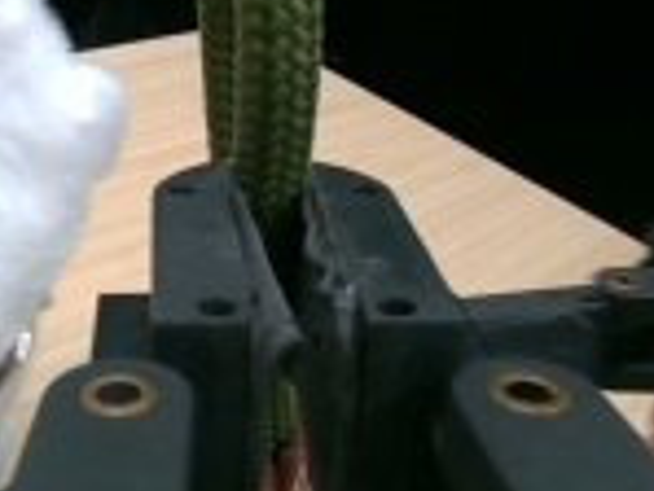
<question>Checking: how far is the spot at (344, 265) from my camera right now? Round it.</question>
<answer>around 3 inches</answer>
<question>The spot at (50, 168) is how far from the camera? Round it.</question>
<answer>around 10 inches</answer>
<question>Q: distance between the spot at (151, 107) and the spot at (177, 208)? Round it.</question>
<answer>around 19 inches</answer>
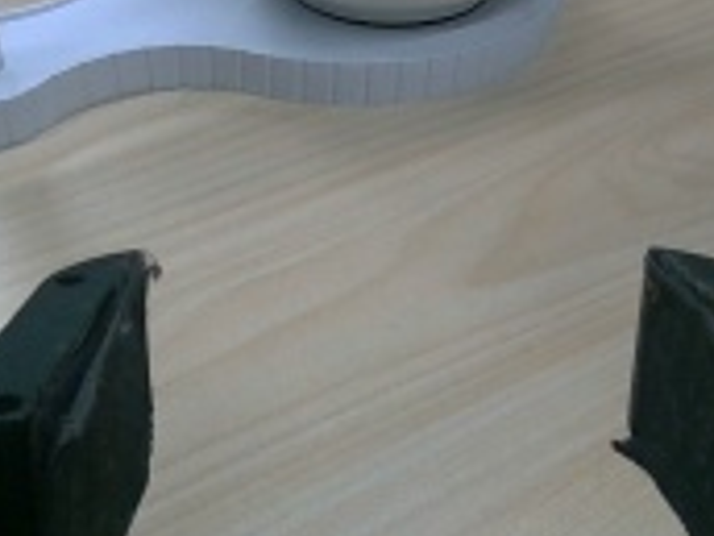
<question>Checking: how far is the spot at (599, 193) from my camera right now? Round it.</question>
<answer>around 10 inches</answer>
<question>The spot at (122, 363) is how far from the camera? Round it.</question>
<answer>around 4 inches</answer>
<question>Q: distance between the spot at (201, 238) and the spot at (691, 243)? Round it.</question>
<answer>around 5 inches</answer>
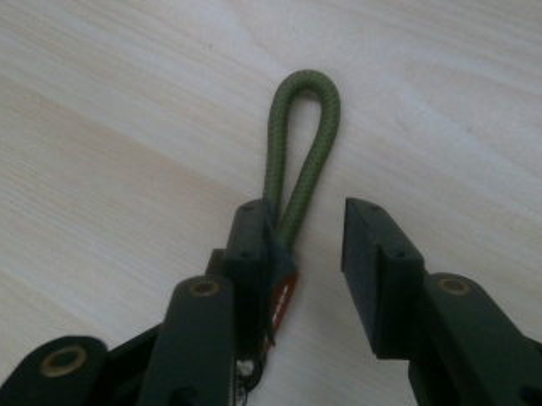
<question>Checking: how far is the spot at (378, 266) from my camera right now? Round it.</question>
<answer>around 3 inches</answer>
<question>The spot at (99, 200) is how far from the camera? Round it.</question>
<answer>around 6 inches</answer>
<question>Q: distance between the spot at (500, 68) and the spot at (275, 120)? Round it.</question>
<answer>around 3 inches</answer>
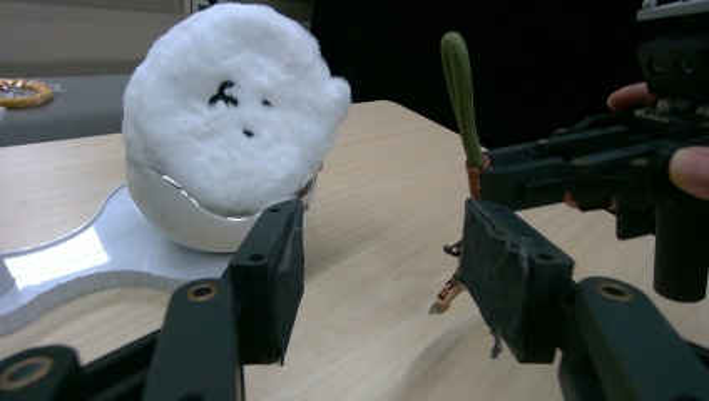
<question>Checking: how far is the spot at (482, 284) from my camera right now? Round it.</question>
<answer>around 4 inches</answer>
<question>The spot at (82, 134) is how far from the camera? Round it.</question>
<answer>around 63 inches</answer>
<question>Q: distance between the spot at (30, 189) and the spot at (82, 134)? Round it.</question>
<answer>around 64 inches</answer>
